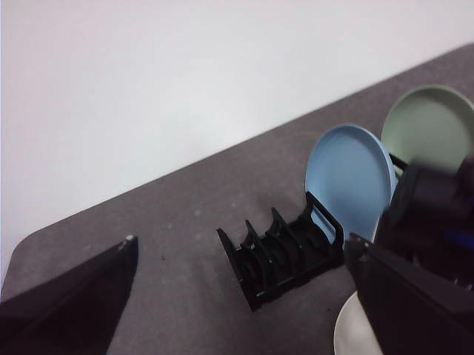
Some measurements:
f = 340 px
[request] Compared with the jaws, is the rack located at x=278, y=255 on the left or the right? Reply in plain English.
[reply] With the gripper as reference, the rack located at x=278, y=255 sits to the right.
[request] Relative to the claw's center line in the wrist camera, how far up or down is the rack located at x=278, y=255? Reply in plain English.
[reply] For the arm to point straight at the rack located at x=278, y=255, its up/down shift in the gripper's own frame is 24.8 cm down.
[request] If the gripper moves 53 cm in the direction it points, is it still short of the rack located at x=278, y=255, or not? Answer yes or no.
[reply] no
